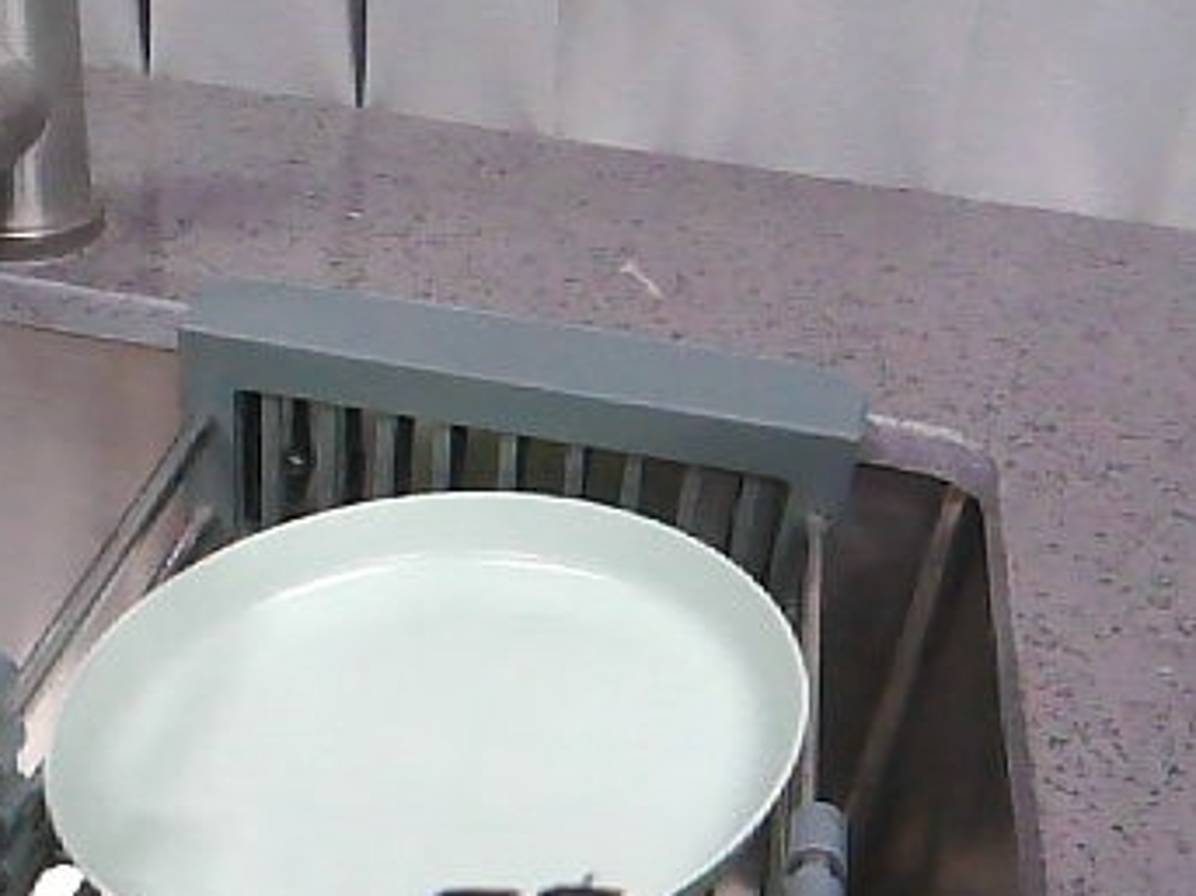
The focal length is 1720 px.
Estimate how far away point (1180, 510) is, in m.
0.454
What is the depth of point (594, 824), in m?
0.401
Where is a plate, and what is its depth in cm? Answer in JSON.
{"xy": [385, 705], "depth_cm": 44.4}
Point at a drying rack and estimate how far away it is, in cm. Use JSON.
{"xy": [332, 395], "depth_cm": 49.1}
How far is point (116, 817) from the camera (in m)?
0.405
